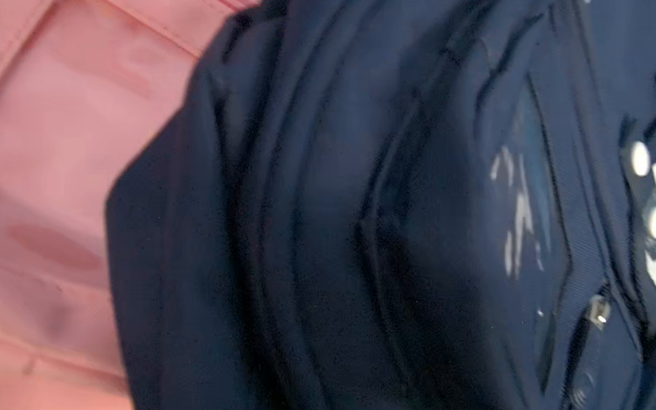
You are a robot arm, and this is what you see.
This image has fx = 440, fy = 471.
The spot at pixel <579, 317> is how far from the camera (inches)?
5.9 in
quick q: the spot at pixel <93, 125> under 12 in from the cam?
Yes
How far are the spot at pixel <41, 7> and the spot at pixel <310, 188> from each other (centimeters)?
9.4 cm
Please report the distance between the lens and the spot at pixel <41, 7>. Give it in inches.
4.7 in
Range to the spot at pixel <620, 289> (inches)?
6.4 in
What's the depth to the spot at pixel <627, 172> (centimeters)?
15.7 cm
